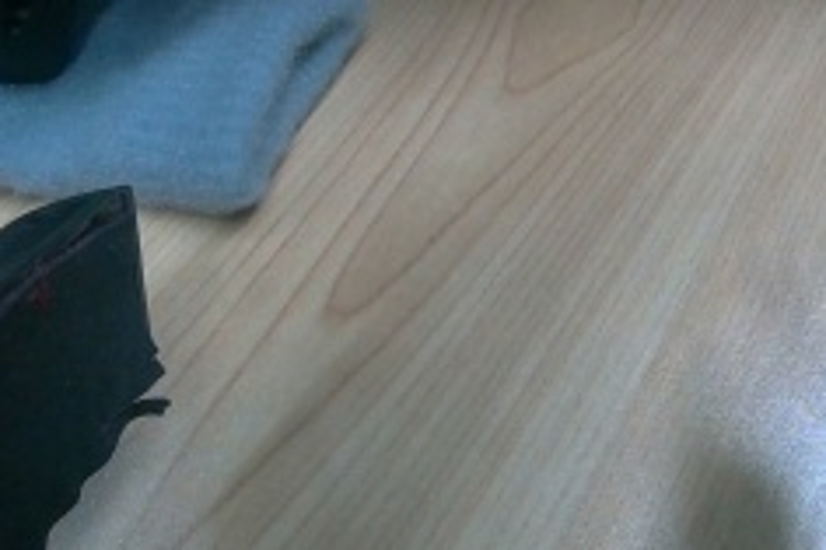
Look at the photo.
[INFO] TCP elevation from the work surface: 16 mm
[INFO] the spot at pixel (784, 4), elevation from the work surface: 0 mm
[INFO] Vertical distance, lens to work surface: 112 mm
